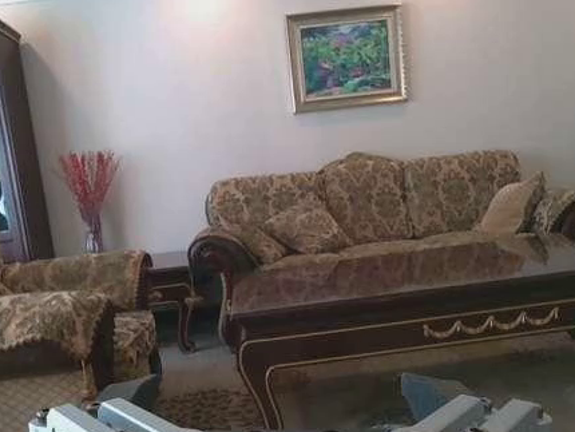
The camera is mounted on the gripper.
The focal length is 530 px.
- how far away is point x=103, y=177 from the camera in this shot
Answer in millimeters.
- I'd estimate 3507 millimeters.
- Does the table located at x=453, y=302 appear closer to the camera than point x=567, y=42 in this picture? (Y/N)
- Y
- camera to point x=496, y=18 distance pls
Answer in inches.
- Approximately 150.1 inches.
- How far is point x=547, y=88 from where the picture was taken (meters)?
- About 3.859 meters.
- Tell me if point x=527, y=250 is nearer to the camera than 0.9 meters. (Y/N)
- N
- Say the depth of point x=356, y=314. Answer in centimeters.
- About 168.2 centimeters from the camera.
